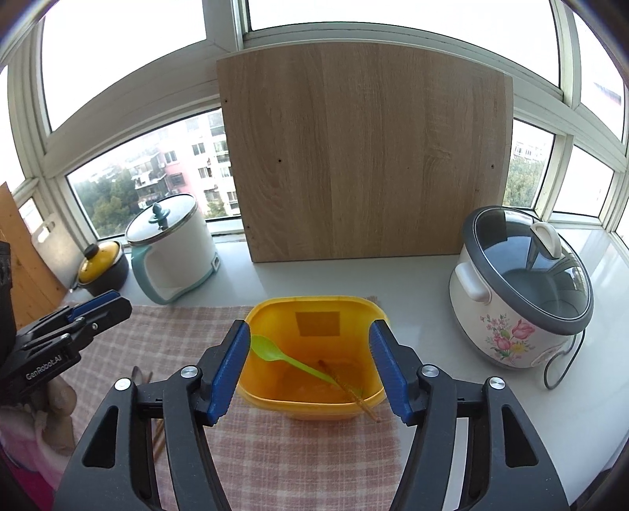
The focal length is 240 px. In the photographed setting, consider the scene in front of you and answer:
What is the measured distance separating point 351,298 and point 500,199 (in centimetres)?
42.3

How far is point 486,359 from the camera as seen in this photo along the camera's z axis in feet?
0.949

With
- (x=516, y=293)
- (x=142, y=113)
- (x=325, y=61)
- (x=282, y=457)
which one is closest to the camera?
(x=516, y=293)

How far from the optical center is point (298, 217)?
44.1 centimetres

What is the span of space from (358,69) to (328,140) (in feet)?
0.444

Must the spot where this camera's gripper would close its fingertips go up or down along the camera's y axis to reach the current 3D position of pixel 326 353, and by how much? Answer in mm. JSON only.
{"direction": "down", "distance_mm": 89}

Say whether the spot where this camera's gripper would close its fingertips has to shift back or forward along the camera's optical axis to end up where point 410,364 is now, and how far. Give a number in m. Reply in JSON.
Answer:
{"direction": "back", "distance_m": 0.051}

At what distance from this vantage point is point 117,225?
1.995 ft

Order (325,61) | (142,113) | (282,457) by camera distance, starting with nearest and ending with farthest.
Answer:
(282,457), (325,61), (142,113)

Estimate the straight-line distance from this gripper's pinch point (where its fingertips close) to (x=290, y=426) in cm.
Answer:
22.6

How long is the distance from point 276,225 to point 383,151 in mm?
237

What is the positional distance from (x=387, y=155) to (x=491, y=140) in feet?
0.738

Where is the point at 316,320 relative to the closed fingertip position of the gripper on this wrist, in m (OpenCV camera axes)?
(0.007, 0.029, 0.138)

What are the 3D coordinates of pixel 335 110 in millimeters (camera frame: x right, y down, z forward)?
(41, -240, 328)

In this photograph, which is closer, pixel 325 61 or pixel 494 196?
pixel 325 61

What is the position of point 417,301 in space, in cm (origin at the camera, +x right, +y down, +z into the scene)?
(19.1, 7.0, 39.5)

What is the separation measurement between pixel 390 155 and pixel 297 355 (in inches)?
13.63

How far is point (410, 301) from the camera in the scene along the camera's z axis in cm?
39.6

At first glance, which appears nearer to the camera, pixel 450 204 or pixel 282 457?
pixel 282 457

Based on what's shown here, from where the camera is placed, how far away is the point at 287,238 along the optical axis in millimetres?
468

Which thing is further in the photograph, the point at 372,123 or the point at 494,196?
the point at 494,196

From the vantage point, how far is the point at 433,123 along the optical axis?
12.72 inches

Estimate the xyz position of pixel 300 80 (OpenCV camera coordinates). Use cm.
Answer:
(-1.4, -28.3, 30.1)

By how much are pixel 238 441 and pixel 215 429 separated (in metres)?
0.039

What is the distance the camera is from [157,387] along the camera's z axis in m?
0.067

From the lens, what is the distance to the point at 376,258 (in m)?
0.484

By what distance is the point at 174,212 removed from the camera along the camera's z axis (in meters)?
0.406
